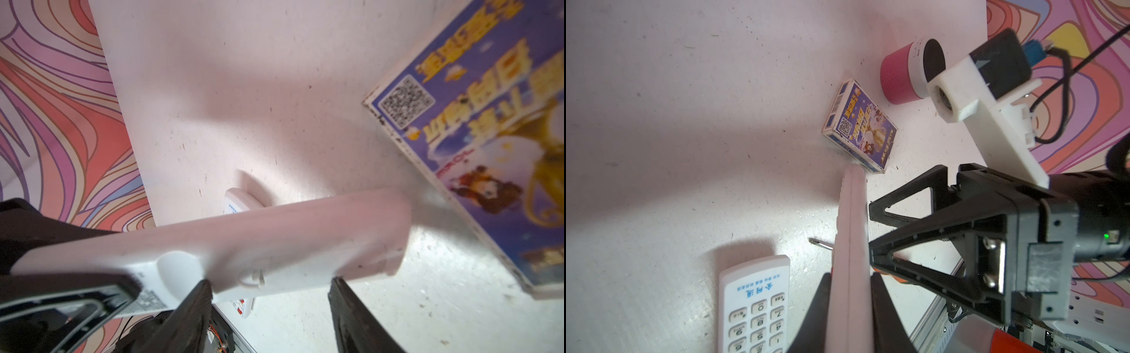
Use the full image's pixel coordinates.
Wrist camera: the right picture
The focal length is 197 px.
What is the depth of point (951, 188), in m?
0.18
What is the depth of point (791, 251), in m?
0.19
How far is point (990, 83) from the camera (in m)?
0.11
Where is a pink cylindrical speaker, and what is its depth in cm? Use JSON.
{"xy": [897, 78], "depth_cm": 23.5}
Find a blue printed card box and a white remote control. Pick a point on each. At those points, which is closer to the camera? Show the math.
Blue printed card box: pixel (860, 125), depth ≈ 20.9 cm
White remote control: pixel (851, 229), depth ≈ 10.8 cm
Compare the depths: 10.8 < 20.9
Closer to the camera: white remote control
